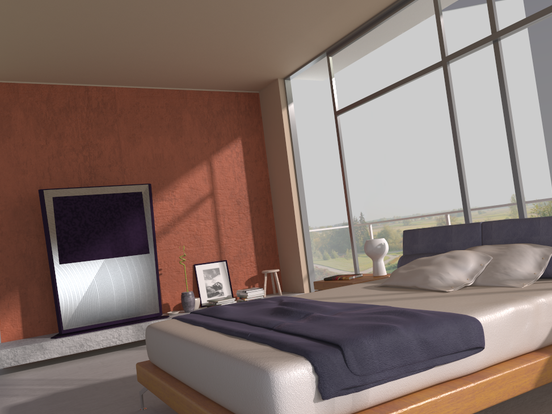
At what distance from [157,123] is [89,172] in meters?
1.07

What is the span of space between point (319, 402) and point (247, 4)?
3.77 metres

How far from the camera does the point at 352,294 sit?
3522 millimetres

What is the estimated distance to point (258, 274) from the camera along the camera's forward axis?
6945 mm

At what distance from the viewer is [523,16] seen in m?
22.2

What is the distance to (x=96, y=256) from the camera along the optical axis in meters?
5.54

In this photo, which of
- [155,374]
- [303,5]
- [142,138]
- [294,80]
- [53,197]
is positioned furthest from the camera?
[294,80]

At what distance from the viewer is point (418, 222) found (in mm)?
22696

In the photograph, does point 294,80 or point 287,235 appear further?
point 294,80

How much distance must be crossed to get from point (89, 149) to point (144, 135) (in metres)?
0.69

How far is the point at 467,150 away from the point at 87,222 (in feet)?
66.0

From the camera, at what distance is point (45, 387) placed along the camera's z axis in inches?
169

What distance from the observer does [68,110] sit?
6008 mm

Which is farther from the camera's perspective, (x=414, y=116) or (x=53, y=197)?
(x=414, y=116)

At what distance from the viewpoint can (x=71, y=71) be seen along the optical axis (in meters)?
5.66

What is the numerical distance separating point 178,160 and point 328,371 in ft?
16.8

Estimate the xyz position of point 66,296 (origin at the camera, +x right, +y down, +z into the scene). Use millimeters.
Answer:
(-2220, 945, 5335)

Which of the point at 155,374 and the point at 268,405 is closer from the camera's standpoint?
the point at 268,405

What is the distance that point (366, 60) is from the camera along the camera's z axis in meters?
23.4

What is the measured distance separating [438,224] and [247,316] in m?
21.0

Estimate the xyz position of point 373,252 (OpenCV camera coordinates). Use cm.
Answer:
(88, 41, 456)

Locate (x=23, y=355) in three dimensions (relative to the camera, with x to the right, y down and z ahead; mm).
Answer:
(-2496, 1467, 4987)

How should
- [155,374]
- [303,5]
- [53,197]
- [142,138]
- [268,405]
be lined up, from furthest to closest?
[142,138], [53,197], [303,5], [155,374], [268,405]
